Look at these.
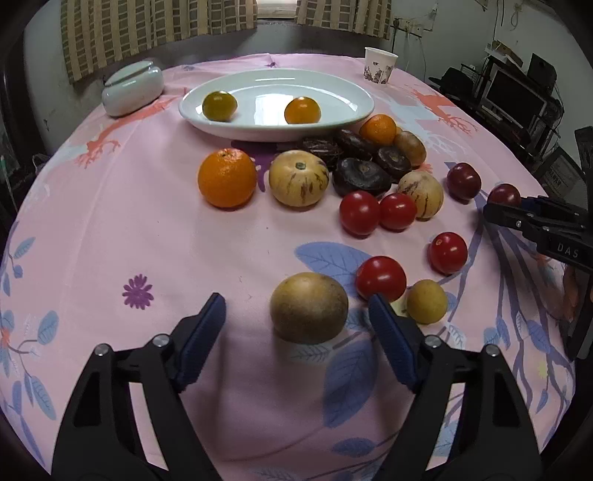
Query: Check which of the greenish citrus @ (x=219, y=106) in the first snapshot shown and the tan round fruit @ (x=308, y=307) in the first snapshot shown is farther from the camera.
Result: The greenish citrus.
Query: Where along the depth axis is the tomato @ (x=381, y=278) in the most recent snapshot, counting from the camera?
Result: ~11.9 centimeters.
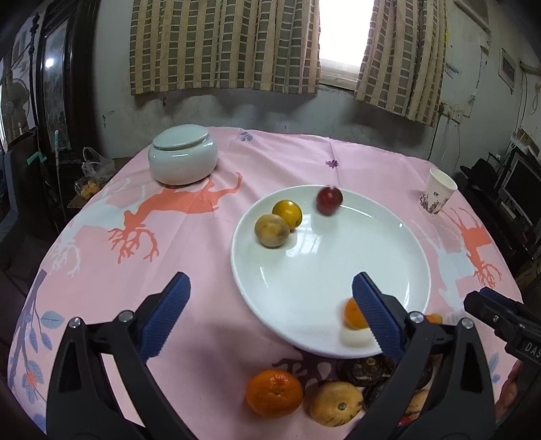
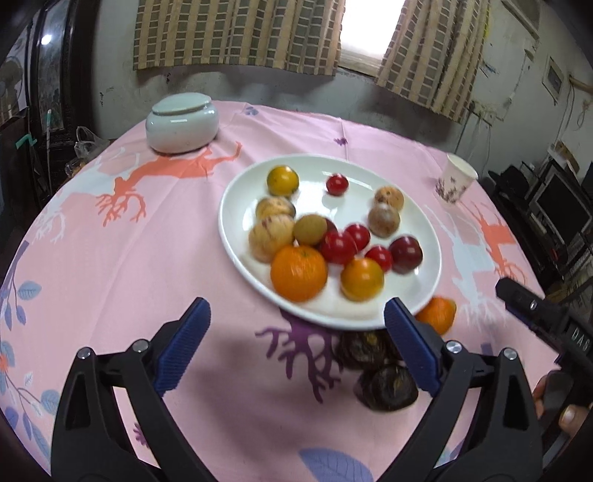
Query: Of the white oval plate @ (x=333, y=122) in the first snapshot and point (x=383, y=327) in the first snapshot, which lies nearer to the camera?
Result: Point (x=383, y=327) in the first snapshot.
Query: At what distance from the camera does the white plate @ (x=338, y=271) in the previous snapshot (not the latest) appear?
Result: ~24.1 centimeters.
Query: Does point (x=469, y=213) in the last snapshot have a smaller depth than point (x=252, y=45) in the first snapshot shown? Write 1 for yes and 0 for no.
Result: 1
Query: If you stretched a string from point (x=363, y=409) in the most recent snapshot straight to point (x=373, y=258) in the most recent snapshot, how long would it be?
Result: ~14.1 centimeters.
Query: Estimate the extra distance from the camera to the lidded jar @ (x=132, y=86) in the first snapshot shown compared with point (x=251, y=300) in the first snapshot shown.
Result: ~13.5 centimeters.
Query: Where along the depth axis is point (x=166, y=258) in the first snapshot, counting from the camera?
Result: ~14.2 centimeters.
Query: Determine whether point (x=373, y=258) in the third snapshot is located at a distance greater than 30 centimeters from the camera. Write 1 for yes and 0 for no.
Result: 0
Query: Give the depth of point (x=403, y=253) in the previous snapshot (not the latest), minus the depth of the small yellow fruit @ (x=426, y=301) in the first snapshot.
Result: 14.1 centimeters.
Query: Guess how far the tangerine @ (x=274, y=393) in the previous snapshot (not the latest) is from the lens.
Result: ~11.4 centimeters.
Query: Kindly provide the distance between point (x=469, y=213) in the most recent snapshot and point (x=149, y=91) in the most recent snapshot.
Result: ~133.9 centimeters.
